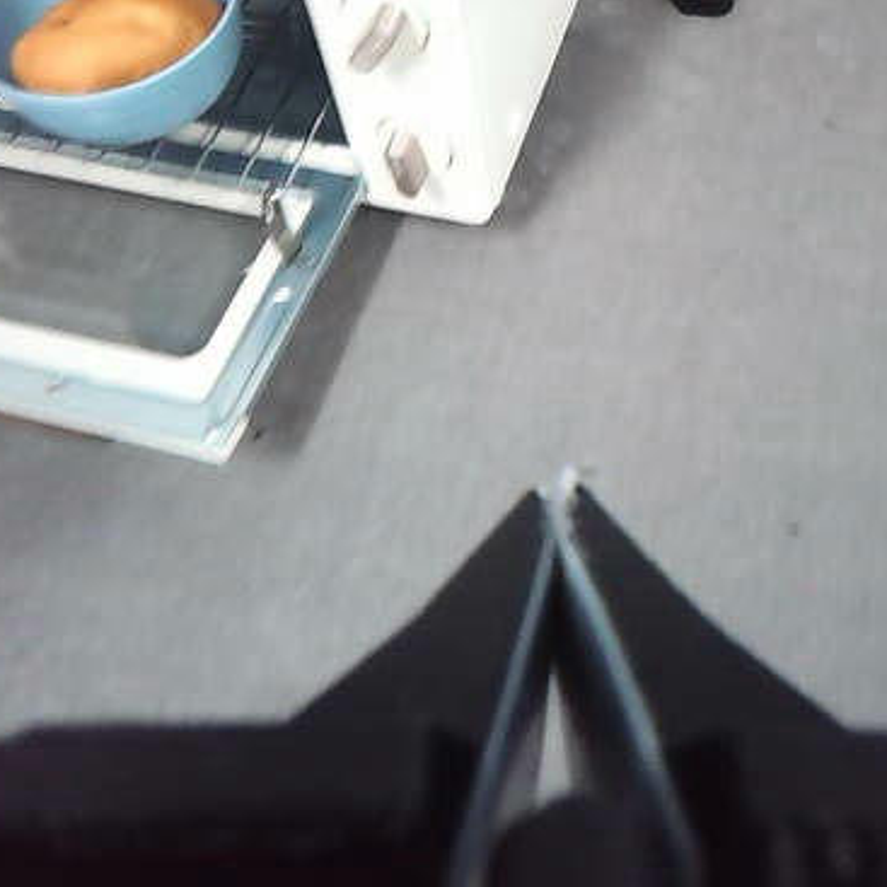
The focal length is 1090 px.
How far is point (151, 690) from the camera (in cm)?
44.6
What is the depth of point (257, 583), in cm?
47.0
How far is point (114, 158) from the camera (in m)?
0.595
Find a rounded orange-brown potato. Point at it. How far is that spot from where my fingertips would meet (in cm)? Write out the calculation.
Where the fingertips would meet: at (564, 513), depth ≈ 13.4 cm
Rounded orange-brown potato: at (119, 30), depth ≈ 46.4 cm
Ahead = object depth − fingertip depth = 46.4 − 13.4 = 33.0 cm
Right of the fingertips ≈ -18.9 cm
Down from the fingertips ≈ -14.2 cm
Straight-line distance = √(ahead² + right² + down²) = √(33.0² + (-18.9)² + (-14.2)²) = 40.6 cm
